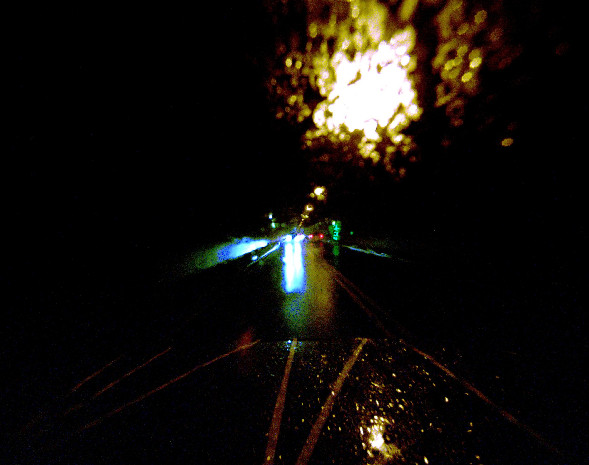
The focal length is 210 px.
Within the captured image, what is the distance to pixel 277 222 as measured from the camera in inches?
1562

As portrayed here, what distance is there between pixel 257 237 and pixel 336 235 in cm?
1738

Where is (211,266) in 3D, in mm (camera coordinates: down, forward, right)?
(1351, 8697, -3538)

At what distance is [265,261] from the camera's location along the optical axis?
12573 millimetres

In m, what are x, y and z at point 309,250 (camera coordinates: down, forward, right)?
(1.52, 20.69, 1.41)

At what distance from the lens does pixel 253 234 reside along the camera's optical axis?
59.7 ft

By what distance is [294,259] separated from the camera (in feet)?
43.2

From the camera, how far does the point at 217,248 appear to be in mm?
9698

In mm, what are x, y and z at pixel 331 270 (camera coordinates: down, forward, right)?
(1580, 9067, 1586)

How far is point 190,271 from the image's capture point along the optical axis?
6.99 m

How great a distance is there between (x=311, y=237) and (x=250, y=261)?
21386 mm

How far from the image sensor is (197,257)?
7.81 m

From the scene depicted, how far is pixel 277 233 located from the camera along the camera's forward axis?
42.6 meters

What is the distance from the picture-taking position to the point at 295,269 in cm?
962
